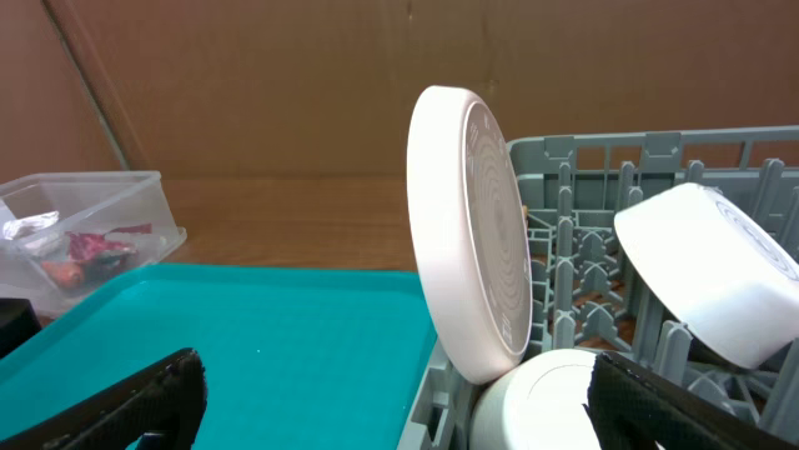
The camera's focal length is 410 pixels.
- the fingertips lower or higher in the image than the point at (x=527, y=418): Higher
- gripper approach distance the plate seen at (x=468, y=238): 9.3 cm
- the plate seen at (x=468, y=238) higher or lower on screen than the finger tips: Higher
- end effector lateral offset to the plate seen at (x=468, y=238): Right: 3.3 cm
